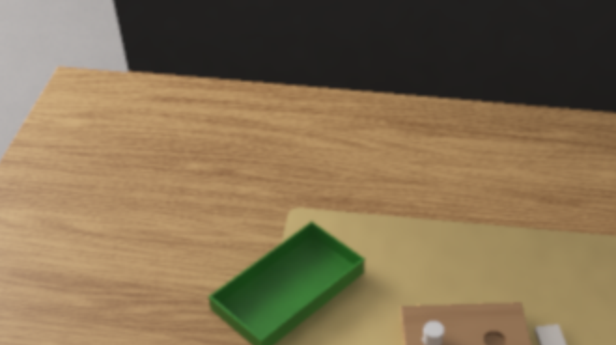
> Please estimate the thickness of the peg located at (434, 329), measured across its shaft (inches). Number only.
0.6
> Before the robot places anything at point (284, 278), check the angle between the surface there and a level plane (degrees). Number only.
0
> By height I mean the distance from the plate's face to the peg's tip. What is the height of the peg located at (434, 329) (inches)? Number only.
0.6
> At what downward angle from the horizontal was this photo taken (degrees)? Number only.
43
